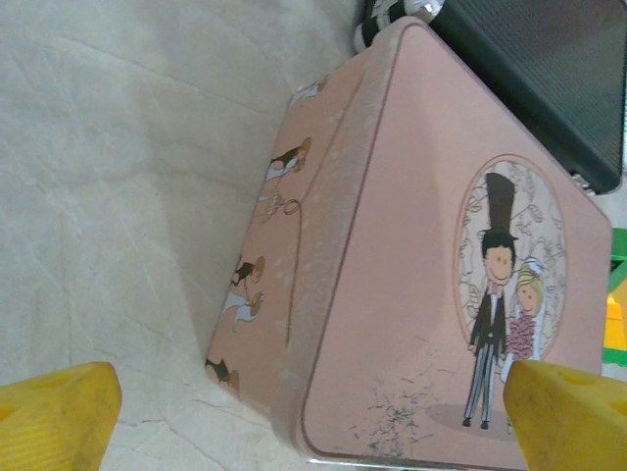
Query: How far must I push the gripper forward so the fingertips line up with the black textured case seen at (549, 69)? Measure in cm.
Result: 22.2
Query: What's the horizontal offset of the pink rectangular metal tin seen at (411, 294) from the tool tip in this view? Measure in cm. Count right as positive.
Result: 4.0
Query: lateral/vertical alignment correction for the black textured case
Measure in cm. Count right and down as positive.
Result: 16.9, -6.1
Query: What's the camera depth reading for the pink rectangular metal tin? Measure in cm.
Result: 15.1
